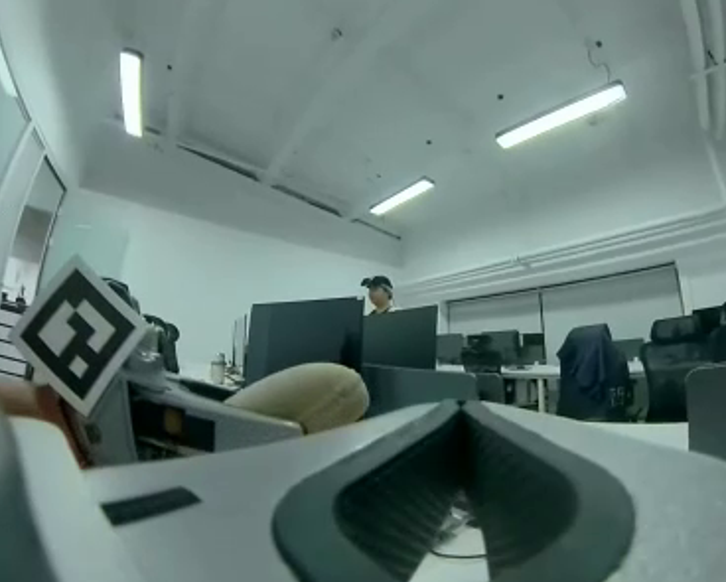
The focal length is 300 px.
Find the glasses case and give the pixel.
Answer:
(296, 397)

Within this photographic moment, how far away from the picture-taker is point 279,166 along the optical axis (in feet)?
13.287

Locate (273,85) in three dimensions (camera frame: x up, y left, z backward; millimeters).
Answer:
(2028, 1038, -2740)

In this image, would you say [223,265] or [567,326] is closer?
[567,326]

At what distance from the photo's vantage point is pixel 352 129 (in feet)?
10.671

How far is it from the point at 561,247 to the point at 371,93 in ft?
8.394

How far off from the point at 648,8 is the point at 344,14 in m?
2.385

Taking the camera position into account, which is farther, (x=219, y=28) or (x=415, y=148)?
(x=415, y=148)

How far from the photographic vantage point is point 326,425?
0.226 meters

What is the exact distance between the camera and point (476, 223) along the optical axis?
4156mm

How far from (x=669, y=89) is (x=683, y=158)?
0.769 m

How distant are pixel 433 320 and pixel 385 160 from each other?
3320mm

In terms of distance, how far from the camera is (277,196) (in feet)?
15.601

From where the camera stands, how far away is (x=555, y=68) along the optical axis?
5.883 ft

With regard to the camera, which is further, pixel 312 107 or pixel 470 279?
pixel 470 279

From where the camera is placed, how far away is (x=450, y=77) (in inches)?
89.01

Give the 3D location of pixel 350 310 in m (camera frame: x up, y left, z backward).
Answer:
(-0.061, 0.040, -0.946)

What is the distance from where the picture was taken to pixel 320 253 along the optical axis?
4984mm
